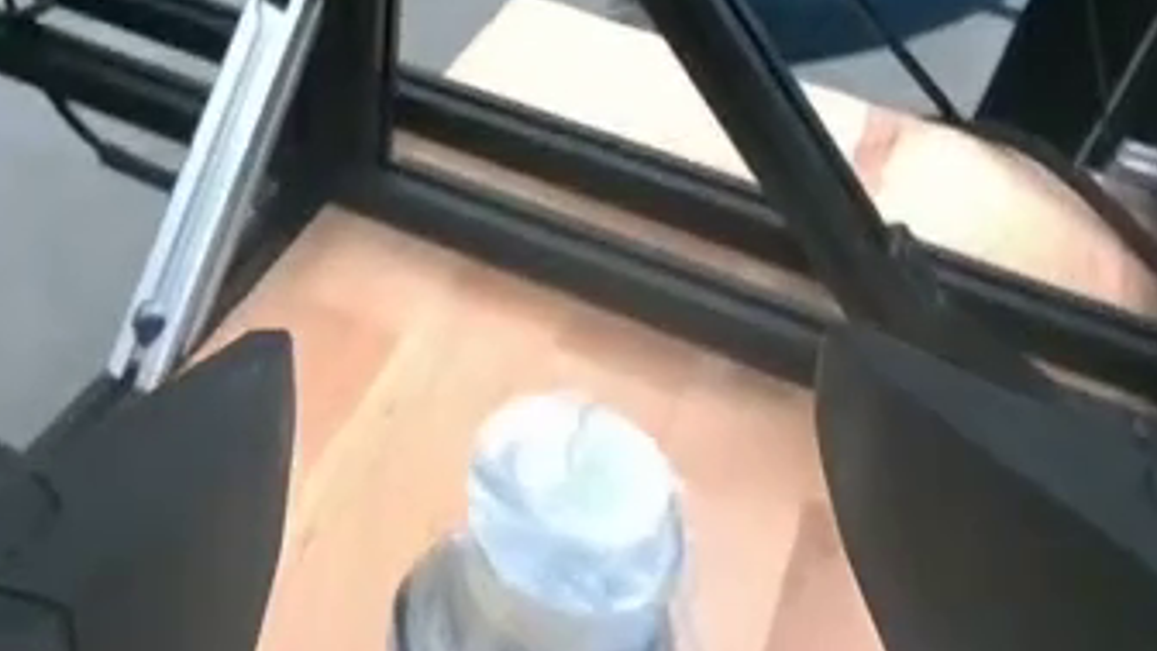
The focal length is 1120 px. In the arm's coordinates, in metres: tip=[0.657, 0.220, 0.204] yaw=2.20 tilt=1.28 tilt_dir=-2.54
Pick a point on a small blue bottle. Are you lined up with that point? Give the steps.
Small blue bottle: at (528, 625)
Going straight down, the gripper lands: below the image
Offset right in the image ~ 0.004 m
Offset up in the image ~ 0.008 m
Image right, in the arm's axes = (cos(yaw), sin(yaw)) = (cos(2.20), sin(2.20)) = (-0.589, 0.808)
Image up, in the arm's axes = (-sin(yaw), cos(yaw)) = (-0.808, -0.589)
Move = offset right * image right + offset up * image up = 0.004 * (-0.589, 0.808) + 0.008 * (-0.808, -0.589) = (-0.009, -0.001) m
Goal = tip + move = (0.657, 0.220) + (-0.009, -0.001) = (0.648, 0.219) m
Distance to move = sqrt((-0.009)**2 + (-0.001)**2) = 0.009 m
Lined up (within 0.02 m)? 0.009 < 0.02, so yes
